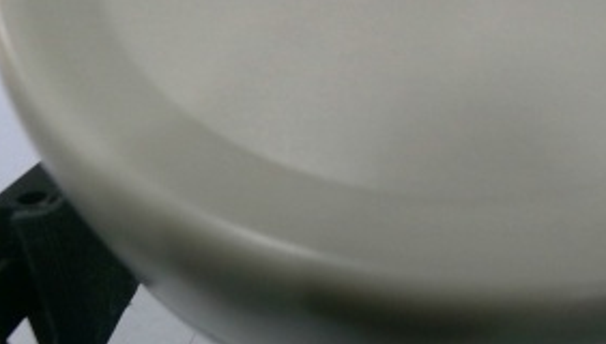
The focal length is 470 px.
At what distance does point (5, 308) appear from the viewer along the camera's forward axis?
0.077 m

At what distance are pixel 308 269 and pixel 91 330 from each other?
0.044 metres

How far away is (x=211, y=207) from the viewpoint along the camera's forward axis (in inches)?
2.53

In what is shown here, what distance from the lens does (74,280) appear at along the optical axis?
0.078m

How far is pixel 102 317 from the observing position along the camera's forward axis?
0.273 feet

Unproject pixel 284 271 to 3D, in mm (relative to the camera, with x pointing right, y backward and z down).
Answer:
(-2, -61, 13)

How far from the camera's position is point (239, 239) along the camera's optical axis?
62 millimetres

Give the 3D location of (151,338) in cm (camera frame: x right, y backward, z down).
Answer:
(-6.0, -19.3, 6.7)

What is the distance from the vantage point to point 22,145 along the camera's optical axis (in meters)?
0.248

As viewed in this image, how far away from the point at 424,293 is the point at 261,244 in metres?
0.022

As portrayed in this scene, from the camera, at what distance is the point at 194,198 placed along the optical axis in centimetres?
6.5

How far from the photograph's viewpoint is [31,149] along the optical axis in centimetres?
24.6

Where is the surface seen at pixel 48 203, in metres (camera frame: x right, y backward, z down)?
(-0.040, -0.078, 0.005)

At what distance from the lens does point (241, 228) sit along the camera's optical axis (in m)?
0.062
